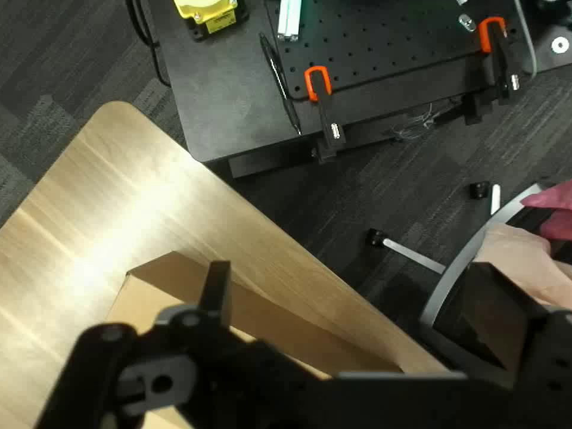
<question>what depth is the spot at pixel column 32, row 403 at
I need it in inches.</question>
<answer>31.0</answer>
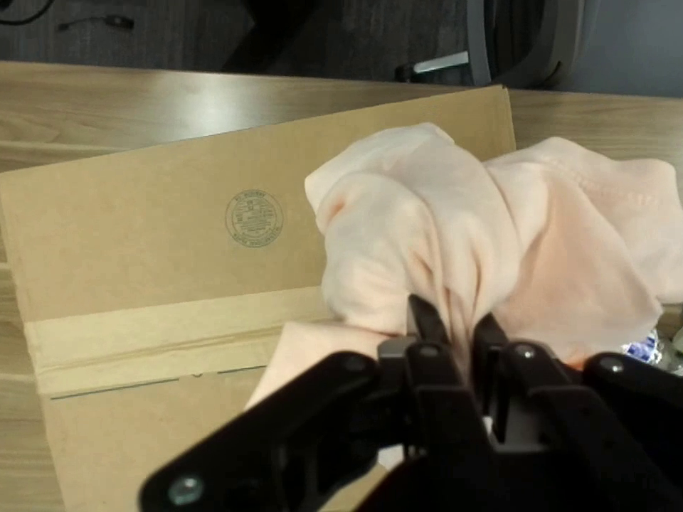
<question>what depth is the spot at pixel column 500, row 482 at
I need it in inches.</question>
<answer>3.0</answer>
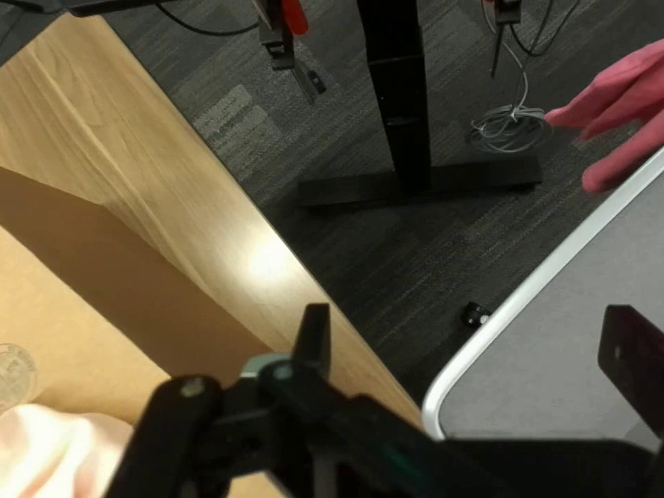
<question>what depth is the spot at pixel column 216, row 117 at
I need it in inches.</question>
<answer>59.8</answer>
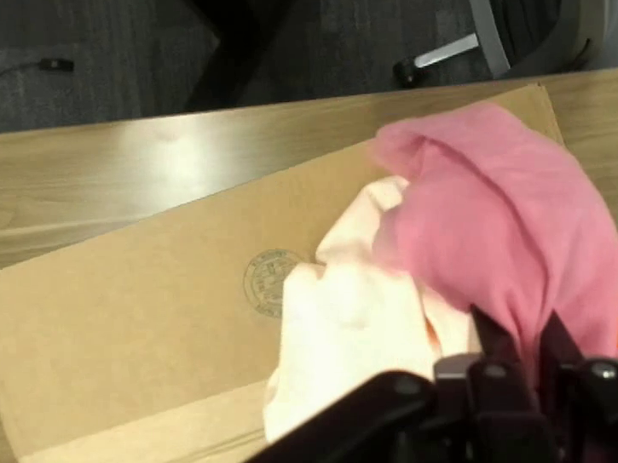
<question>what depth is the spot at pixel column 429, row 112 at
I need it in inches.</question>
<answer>27.8</answer>
